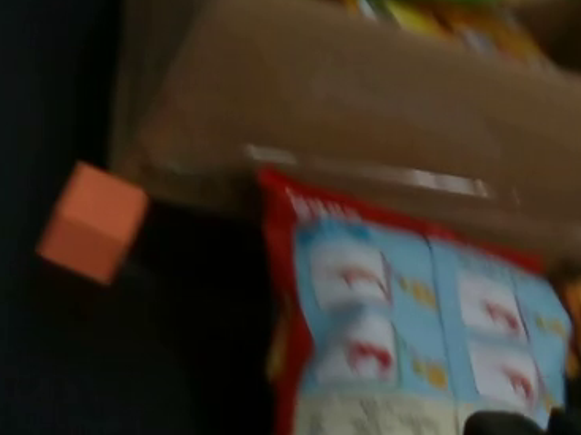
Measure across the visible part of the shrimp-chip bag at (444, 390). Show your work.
Real span ≈ 13.0 cm
Edges: (271, 386), (565, 393)
Apparent span = √((565 - 271)² + (393 - 386)²) = 294 px
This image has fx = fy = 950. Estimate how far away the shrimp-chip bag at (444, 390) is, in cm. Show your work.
Depth = focal length · real span / apparent span = 950 · 13.0 / 294 = 42.0 cm
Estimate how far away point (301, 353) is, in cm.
41.0
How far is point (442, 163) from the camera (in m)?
0.47
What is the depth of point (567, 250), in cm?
52.4
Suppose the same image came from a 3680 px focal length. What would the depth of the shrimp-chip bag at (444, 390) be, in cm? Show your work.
Depth = focal length · real span / apparent span = 3680 · 13.0 / 294 = 162.7 cm
